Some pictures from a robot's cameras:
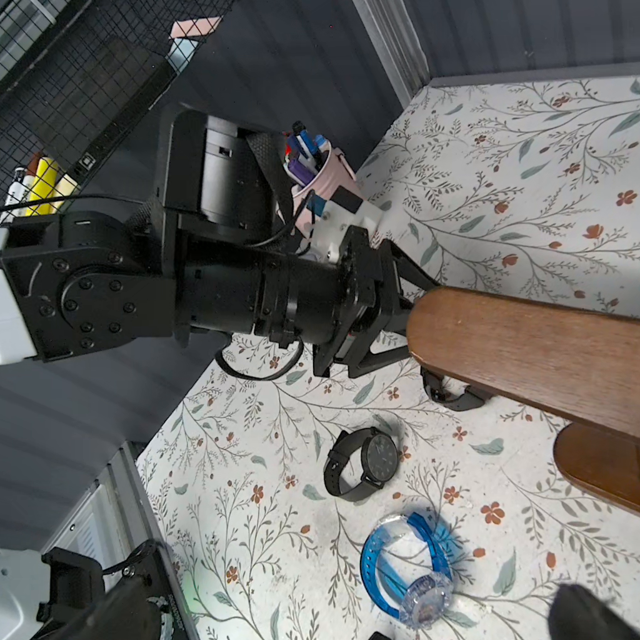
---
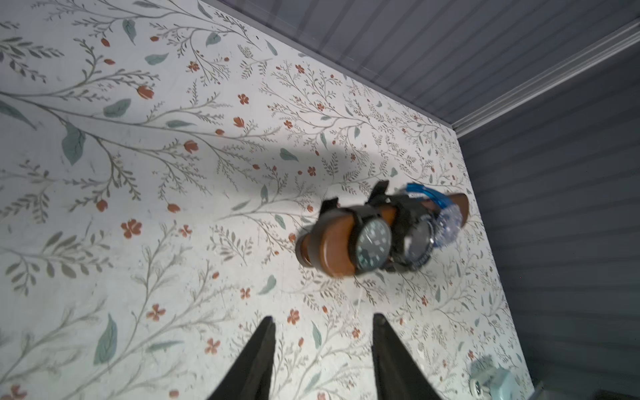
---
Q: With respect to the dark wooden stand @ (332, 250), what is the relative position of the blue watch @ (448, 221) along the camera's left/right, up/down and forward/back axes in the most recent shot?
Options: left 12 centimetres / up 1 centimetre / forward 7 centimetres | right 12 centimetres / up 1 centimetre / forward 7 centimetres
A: right 12 centimetres / up 1 centimetre / forward 7 centimetres
